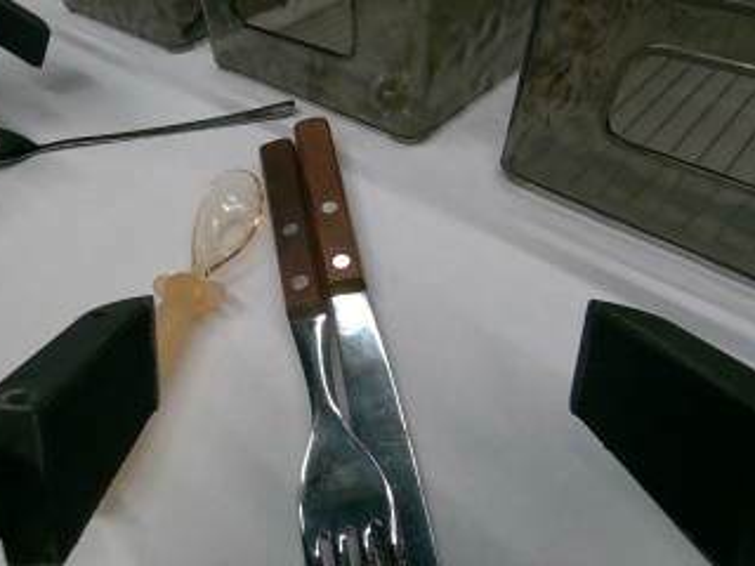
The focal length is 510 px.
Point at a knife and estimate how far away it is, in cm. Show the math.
Location: (373, 411)
Edges: (340, 350), (381, 339)
Span in the image = sqrt((381 - 340)^2 + (350 - 339)^2) = 42 px
Real span ≈ 1.3 cm
Distance from the camera = focal length * real span / span in the image = 510 * 1.3 / 42 = 15.8 cm
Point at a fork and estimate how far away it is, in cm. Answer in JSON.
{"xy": [350, 529], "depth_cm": 12.4}
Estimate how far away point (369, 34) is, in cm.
21.0
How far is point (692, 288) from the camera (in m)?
0.163
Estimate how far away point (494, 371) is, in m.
0.150
